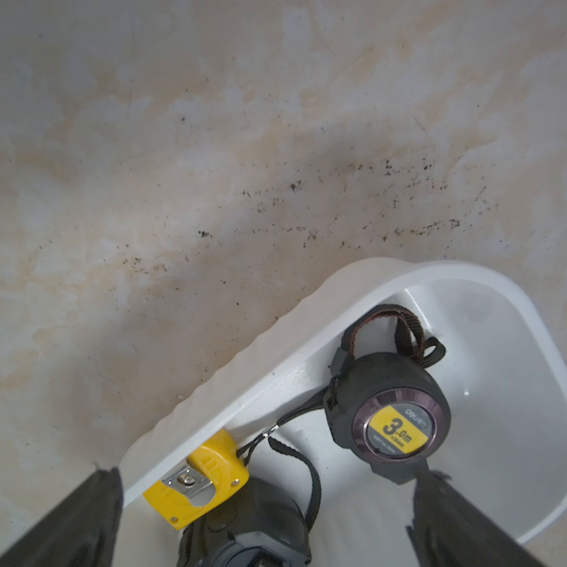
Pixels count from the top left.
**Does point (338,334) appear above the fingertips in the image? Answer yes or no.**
Yes.

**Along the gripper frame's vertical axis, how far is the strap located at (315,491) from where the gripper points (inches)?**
The TCP, moving up or down in the gripper's own frame to center on the strap located at (315,491), needs to go 4.8 inches down.

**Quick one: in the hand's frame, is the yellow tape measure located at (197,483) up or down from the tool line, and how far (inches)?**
For the arm to point straight at the yellow tape measure located at (197,483), its up/down shift in the tool frame is 3.3 inches down.

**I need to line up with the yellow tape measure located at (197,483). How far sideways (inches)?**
1.3 inches to the left, roughly.

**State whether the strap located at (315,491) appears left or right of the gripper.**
Should be right.

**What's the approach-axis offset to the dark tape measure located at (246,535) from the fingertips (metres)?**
The dark tape measure located at (246,535) is 0.045 metres ahead.

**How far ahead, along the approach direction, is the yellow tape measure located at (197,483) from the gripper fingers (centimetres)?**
Roughly 5.7 centimetres ahead of the tips.

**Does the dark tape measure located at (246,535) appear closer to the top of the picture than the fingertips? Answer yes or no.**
No.

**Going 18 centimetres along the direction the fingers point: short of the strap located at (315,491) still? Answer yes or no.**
No

